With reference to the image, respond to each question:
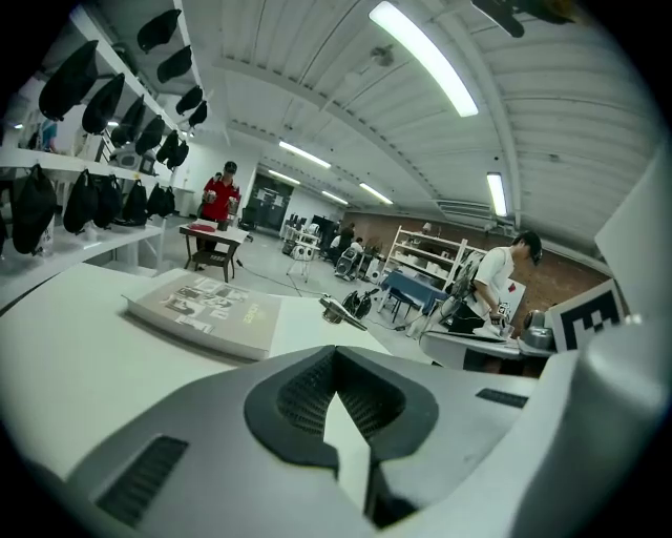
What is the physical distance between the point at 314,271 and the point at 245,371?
369.1cm

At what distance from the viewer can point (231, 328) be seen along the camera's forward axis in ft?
0.678

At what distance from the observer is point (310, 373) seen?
76mm

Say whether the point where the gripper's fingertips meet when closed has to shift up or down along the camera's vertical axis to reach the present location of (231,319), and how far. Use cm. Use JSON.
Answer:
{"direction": "down", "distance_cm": 3.2}

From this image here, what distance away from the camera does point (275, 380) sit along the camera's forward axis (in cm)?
6.0

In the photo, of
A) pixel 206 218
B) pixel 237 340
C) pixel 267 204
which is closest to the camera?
pixel 237 340

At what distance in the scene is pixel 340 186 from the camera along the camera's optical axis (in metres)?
4.904

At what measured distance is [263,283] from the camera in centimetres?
225.7

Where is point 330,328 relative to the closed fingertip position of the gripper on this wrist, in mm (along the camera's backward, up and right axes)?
(-265, -97, -19)

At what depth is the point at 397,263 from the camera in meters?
4.332

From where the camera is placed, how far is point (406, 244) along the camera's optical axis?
4.242 meters

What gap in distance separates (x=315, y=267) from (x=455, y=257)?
3.496 meters

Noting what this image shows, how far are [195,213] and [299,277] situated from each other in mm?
3616

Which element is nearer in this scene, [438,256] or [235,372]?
[235,372]

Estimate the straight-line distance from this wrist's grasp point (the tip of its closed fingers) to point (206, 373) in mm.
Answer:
202

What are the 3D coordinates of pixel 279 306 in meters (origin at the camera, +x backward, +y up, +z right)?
(-0.325, -0.084, -0.118)

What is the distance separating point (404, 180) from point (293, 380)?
4.164 meters

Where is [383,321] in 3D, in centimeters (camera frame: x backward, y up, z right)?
(-234.0, -84.0, 76.7)

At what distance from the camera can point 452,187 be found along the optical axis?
8.850 feet

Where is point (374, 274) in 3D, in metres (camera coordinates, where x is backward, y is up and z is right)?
(-4.787, -0.228, 1.223)

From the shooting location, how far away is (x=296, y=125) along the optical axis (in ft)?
7.929

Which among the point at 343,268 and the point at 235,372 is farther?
the point at 343,268

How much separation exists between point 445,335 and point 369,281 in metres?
4.809

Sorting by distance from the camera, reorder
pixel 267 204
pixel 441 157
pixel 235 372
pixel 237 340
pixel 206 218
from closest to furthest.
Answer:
1. pixel 235 372
2. pixel 237 340
3. pixel 206 218
4. pixel 441 157
5. pixel 267 204

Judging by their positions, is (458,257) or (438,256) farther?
(438,256)

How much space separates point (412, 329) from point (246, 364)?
7.798ft

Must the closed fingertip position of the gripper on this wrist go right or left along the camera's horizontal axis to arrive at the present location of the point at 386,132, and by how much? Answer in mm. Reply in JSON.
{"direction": "right", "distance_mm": 830}
